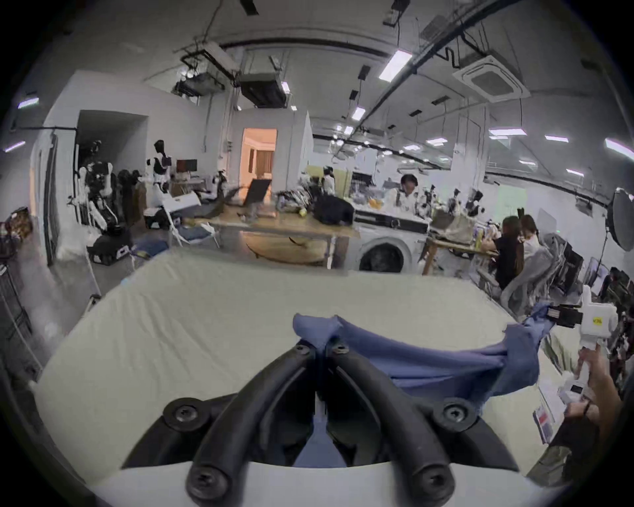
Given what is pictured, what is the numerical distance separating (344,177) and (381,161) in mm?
2015

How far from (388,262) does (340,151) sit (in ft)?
24.209

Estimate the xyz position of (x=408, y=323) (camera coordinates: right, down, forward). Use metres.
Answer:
(0.342, 0.261, 0.626)

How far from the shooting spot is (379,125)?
22.893 ft

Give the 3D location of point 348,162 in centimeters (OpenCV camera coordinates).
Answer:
(134.3, -391.2, 736.9)

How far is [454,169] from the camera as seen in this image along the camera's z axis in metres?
4.834

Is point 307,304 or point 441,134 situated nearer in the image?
point 307,304

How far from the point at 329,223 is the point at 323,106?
8231 millimetres

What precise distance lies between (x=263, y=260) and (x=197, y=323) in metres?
0.506

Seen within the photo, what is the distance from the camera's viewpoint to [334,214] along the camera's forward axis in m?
1.101

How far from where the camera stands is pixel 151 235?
2285mm

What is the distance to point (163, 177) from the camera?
2351mm

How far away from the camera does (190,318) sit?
479 mm

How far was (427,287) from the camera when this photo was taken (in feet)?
2.965

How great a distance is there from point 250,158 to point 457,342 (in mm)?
6610

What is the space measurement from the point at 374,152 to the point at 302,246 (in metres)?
7.488

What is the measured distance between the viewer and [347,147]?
7.159 meters

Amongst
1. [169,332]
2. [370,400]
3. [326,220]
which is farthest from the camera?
[326,220]

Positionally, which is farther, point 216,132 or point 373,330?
point 216,132

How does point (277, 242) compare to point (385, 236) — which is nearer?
point (385, 236)

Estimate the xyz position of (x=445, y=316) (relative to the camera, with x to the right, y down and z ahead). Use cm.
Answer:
(56.1, 27.1, 67.4)

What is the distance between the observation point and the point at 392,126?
701.4 centimetres

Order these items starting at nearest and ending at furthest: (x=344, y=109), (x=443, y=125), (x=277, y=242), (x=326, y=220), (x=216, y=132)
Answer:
(x=326, y=220) → (x=277, y=242) → (x=216, y=132) → (x=443, y=125) → (x=344, y=109)
